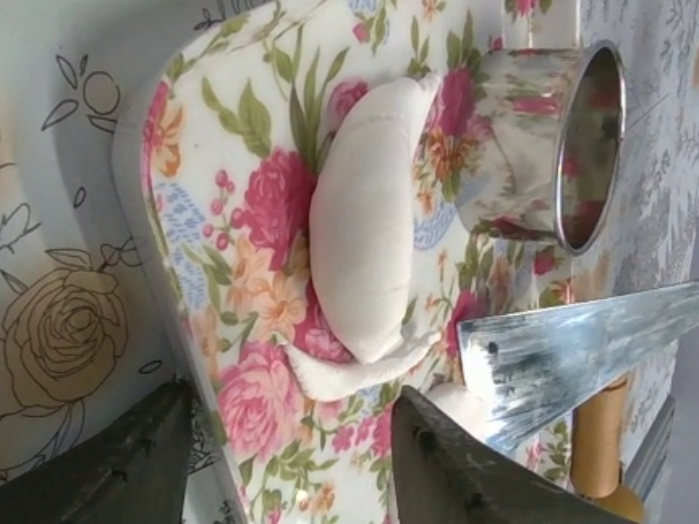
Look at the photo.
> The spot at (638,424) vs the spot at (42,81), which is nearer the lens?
The spot at (42,81)
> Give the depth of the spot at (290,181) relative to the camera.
Around 166 millimeters
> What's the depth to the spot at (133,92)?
Around 128 millimeters
